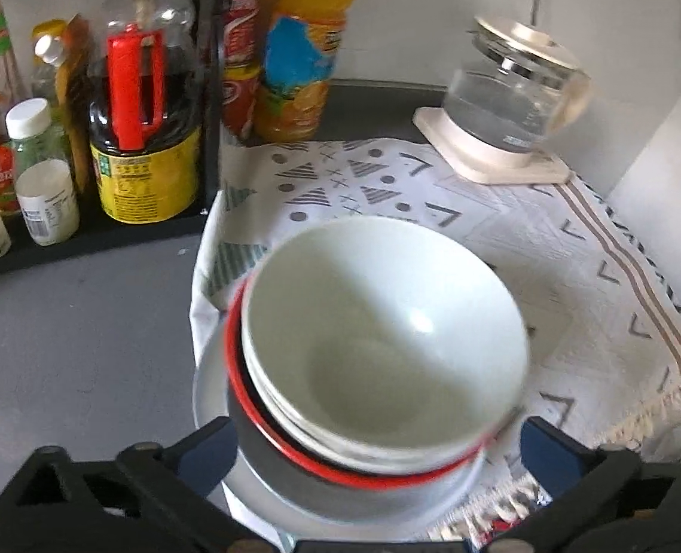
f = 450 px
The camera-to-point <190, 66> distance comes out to 32 cm.
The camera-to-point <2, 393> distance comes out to 27 cm.
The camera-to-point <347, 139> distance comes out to 56 cm.
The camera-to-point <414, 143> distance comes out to 59 cm.
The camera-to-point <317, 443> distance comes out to 19 cm.
